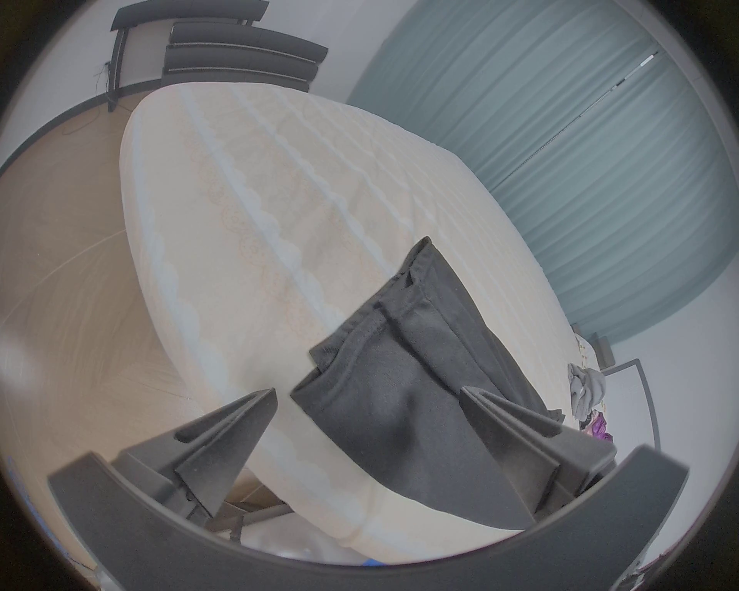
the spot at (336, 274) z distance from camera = 5.8 in
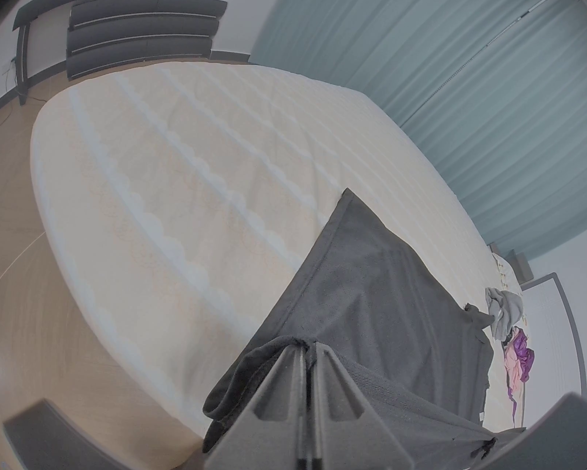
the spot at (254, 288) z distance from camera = 6.2 in
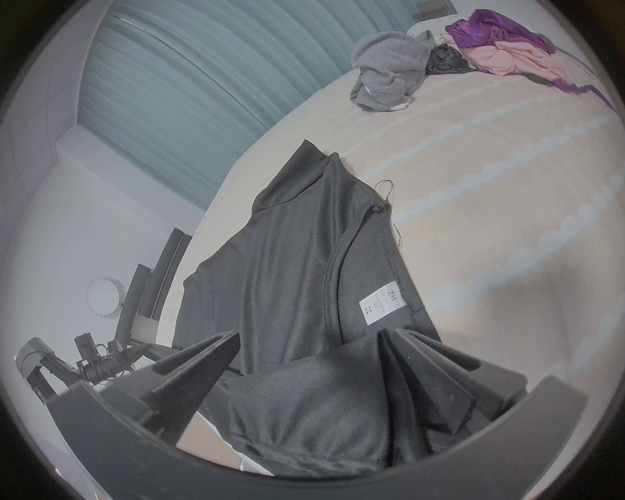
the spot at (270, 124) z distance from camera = 49.9 in
